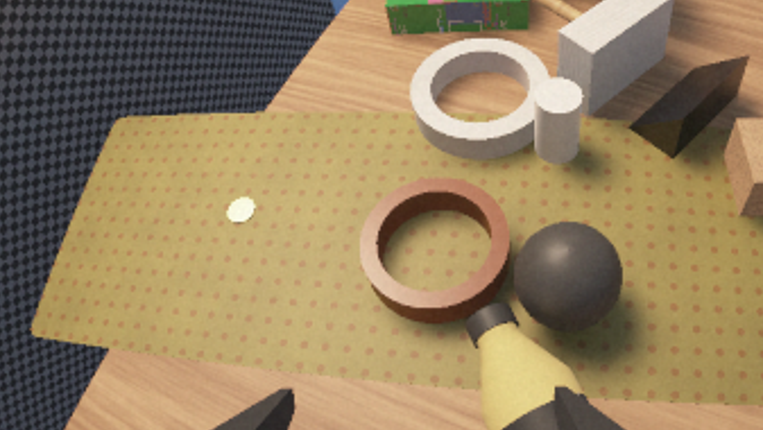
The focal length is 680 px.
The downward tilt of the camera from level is 55°.
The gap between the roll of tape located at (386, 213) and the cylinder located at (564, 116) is 6.0 centimetres.
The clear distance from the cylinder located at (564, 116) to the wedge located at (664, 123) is 4.2 centimetres.
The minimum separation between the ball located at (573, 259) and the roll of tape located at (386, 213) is 1.0 centimetres.
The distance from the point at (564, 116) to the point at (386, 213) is 13.7 centimetres.
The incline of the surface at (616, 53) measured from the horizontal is 89°.
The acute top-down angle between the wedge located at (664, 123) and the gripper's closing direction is 43°.
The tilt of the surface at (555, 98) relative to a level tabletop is 1°.
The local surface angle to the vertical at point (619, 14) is 89°.
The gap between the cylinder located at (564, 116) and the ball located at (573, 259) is 7.7 centimetres.
